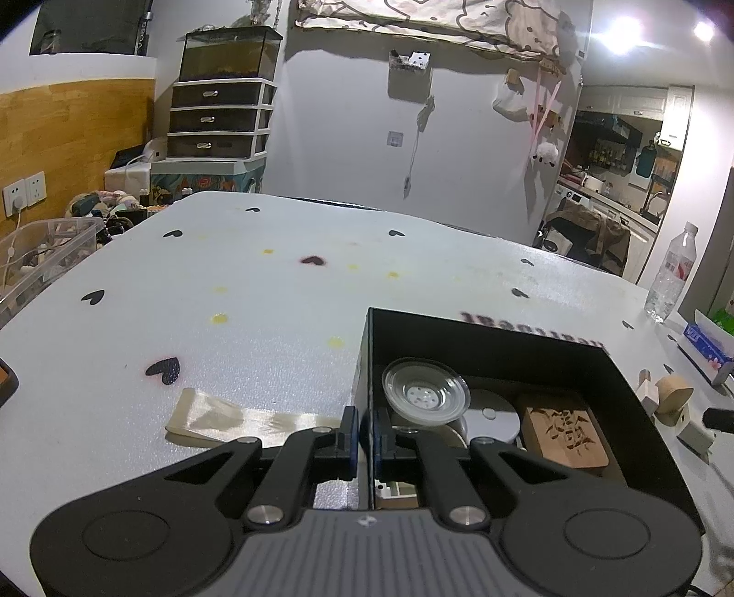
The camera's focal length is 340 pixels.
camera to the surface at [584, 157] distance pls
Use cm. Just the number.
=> 267.7
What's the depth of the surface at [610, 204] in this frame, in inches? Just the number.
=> 77.7
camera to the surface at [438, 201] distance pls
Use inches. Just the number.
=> 48.0
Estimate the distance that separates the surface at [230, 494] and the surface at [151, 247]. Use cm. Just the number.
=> 43.4
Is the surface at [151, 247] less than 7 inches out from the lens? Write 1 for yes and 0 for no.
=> 0
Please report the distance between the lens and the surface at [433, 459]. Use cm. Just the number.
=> 8.4
